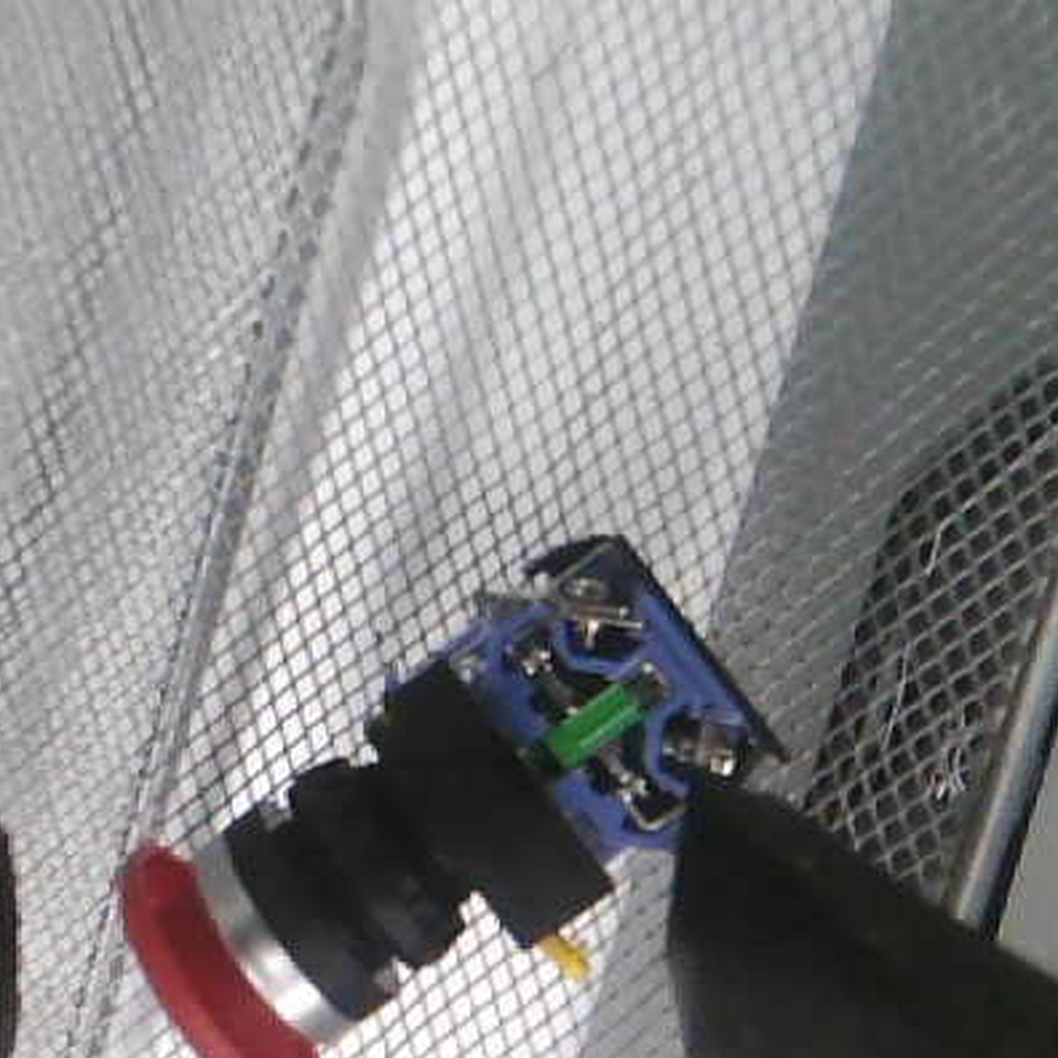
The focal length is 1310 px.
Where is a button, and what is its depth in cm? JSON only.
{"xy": [450, 829], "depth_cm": 18.1}
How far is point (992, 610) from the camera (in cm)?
19.2
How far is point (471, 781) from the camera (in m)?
0.180
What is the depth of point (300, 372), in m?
0.269
